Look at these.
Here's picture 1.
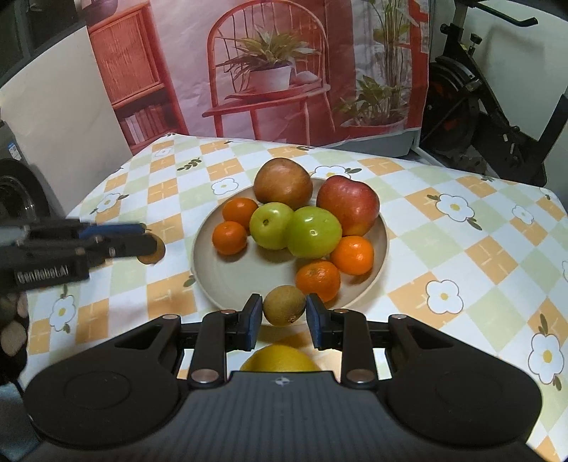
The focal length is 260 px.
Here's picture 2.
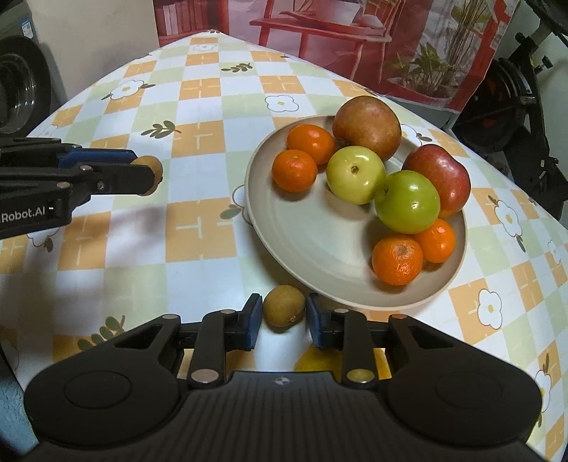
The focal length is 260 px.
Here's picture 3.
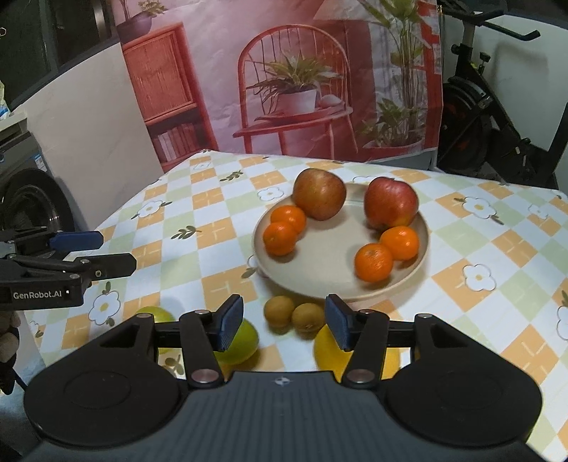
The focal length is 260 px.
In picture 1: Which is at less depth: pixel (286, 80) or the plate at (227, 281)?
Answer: The plate at (227, 281)
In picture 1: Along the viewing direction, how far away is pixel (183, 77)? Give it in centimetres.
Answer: 67.0 centimeters
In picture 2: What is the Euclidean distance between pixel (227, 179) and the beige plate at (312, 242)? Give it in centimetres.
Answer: 9.3 centimeters
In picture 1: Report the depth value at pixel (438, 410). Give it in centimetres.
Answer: 3.9 centimeters
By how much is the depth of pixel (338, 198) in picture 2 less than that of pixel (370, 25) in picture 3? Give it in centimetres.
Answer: 49.5 centimeters
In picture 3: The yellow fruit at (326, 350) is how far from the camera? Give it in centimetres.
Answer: 16.2 centimeters
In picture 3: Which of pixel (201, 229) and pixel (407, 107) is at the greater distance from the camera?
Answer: Pixel (407, 107)
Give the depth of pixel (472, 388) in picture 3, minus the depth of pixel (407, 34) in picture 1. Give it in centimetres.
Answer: -70.4 centimeters
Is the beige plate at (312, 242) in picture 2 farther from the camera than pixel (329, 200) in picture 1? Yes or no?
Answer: No
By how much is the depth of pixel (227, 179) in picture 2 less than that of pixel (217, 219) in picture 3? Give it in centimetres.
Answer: 15.8 centimeters
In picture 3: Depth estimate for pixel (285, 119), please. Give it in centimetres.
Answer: 87.3 centimeters
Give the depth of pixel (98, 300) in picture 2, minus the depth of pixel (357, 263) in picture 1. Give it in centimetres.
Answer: -5.7 centimeters
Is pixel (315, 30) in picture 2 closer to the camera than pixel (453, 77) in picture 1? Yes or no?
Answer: Yes
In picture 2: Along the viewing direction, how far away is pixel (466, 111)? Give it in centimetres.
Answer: 93.9 centimeters
